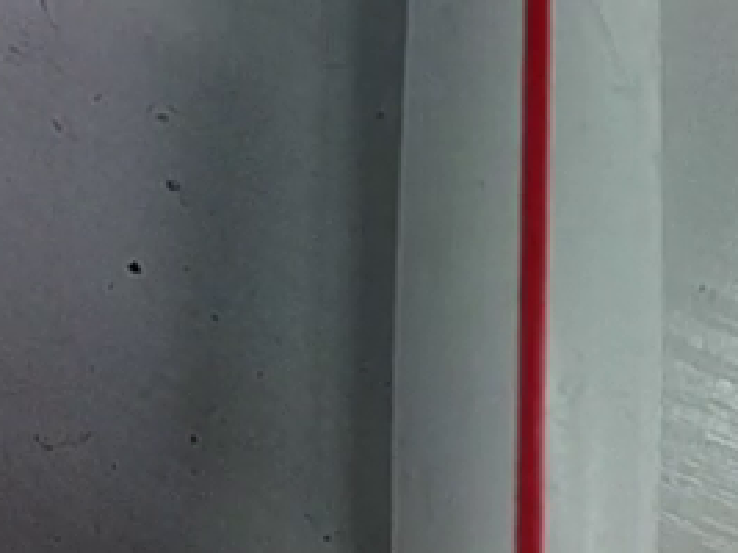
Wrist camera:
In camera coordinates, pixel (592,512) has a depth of nine centimetres.
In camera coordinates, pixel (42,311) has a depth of eleven centimetres.
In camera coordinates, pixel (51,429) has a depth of eleven centimetres.
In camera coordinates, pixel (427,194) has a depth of nine centimetres.
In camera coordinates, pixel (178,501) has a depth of eleven centimetres.
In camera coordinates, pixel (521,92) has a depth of nine centimetres.
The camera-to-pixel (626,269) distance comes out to nine centimetres.
